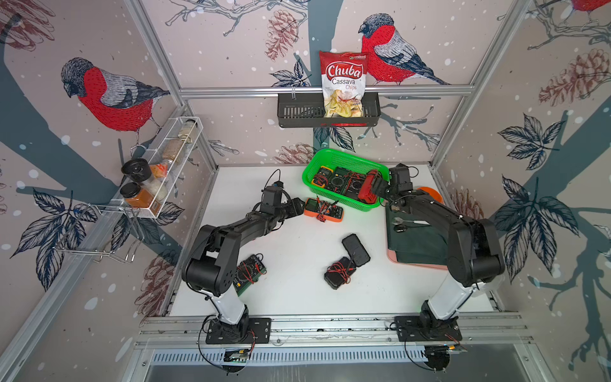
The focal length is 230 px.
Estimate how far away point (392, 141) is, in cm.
119.8
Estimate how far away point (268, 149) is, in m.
1.222
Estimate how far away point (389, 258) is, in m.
0.894
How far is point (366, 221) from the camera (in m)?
1.013
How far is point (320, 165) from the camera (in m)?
1.176
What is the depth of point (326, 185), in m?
1.104
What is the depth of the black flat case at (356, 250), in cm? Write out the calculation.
Real size ≈ 11.4 cm
Edges: (348, 236), (364, 263)
Size in the image = √((364 − 348)² + (263 − 236)²) = 31 px
Distance from the camera = focal length × real size ÷ size in the image = 230 × 11.4 ÷ 31 = 84.6 cm
